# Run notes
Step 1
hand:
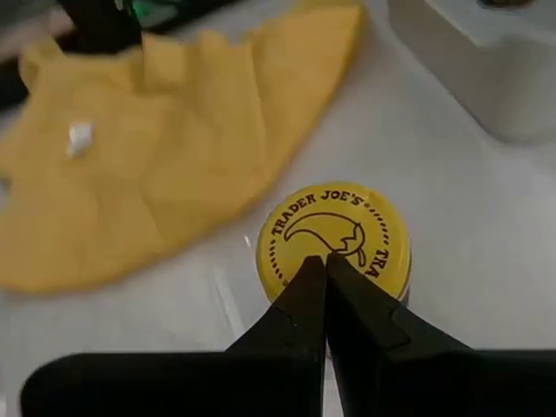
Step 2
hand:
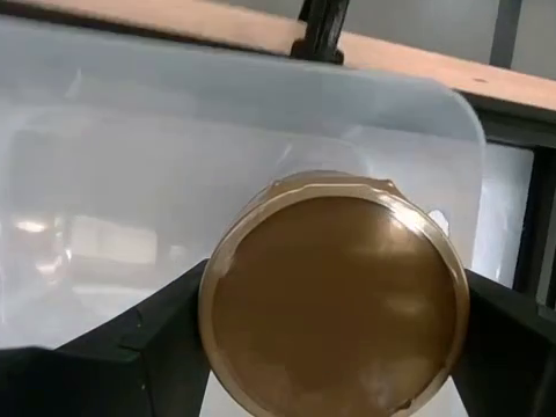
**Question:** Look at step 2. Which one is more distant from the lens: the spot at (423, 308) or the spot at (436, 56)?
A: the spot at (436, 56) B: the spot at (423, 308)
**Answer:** A

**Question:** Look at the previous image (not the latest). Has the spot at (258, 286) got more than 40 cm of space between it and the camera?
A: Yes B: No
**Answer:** B

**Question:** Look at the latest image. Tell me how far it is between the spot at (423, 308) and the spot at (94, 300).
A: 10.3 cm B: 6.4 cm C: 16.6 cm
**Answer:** C

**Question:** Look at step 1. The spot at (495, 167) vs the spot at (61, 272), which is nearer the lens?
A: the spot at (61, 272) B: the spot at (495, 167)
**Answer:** B

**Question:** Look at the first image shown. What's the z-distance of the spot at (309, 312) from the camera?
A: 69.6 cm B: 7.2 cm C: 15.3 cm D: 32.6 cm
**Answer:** B

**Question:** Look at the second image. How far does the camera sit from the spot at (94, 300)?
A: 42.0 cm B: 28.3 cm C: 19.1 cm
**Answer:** C

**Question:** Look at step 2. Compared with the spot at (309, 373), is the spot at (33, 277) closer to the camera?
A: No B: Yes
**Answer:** A

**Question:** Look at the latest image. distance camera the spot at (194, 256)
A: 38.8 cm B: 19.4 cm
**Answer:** B

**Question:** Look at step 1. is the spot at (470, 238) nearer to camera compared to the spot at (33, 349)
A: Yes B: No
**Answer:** A

